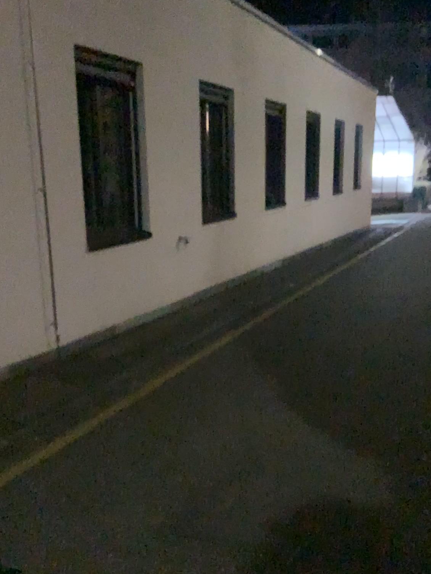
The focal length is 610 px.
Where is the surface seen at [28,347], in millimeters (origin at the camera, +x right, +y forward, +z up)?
(-1467, 4792, -477)

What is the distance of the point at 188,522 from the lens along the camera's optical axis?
273cm

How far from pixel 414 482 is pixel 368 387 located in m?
1.36

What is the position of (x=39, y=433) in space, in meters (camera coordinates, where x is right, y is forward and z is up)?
(-1.08, 3.76, -0.90)

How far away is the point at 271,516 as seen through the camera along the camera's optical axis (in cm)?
276

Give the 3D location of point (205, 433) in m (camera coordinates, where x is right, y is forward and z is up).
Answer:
(-0.06, 3.74, -0.90)

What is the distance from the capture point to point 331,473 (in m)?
3.16

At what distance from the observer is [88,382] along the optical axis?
4.65 m

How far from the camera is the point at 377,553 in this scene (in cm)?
246

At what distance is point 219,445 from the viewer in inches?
140

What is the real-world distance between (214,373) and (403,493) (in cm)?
218

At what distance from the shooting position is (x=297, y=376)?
473 centimetres

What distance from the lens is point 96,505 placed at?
2907 mm

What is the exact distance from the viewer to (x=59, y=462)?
11.1 ft
